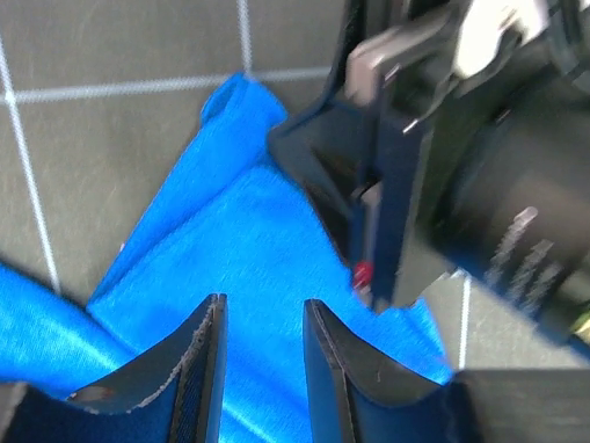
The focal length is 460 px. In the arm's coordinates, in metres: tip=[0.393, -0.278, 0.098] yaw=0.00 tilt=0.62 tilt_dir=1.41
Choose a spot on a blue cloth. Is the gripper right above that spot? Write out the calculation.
Blue cloth: at (228, 227)
Spot straight below the gripper: (249, 247)
Error right in the image ≈ -0.010 m
Error up in the image ≈ 0.010 m
Image right, in the arm's axes = (cos(yaw), sin(yaw)) = (cos(0.00), sin(0.00)) = (1.000, 0.000)
Image up, in the arm's axes = (-sin(yaw), cos(yaw)) = (0.000, 1.000)
Move = error right * image right + error up * image up = -0.010 * (1.000, 0.000) + 0.010 * (0.000, 1.000) = (-0.010, 0.010) m
Goal = tip + move = (0.393, -0.278) + (-0.010, 0.010) = (0.383, -0.268) m
Distance to move = sqrt((-0.010)^2 + 0.010^2) = 0.014 m
Lined up (within 0.02 m)? 0.014 < 0.02, so yes
